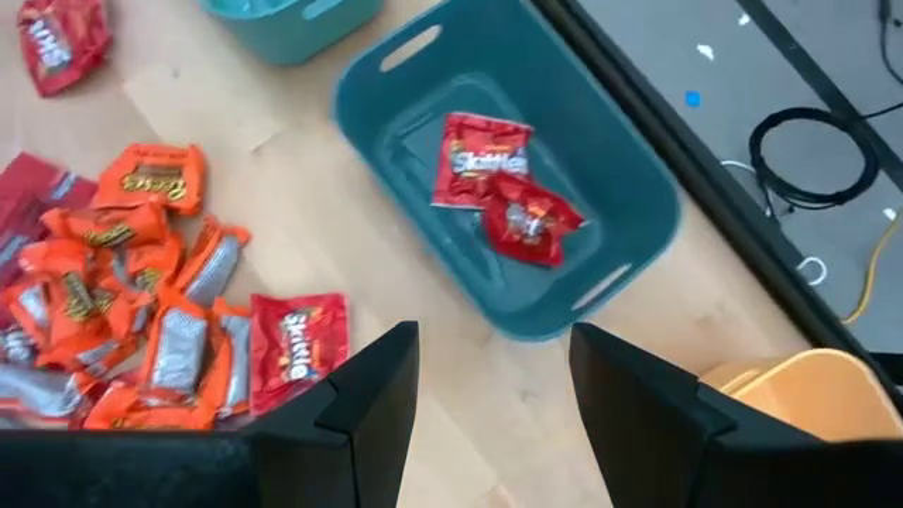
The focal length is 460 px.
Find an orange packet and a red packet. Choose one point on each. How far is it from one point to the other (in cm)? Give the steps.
Orange packet: at (155, 174), depth ≈ 31.6 cm
Red packet: at (484, 141), depth ≈ 33.9 cm
Gap in the image plane ≈ 23.2 cm
Depth gap = 33.9 − 31.6 = 2.3 cm
Straight-line distance = √(gap in the image plane² + depth gap²) = √(23.2² + 2.3²) = 23.3 cm
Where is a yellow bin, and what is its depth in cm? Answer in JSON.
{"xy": [816, 388], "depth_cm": 30.4}
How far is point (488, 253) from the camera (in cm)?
34.0
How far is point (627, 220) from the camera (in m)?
0.320
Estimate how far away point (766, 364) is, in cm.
28.6
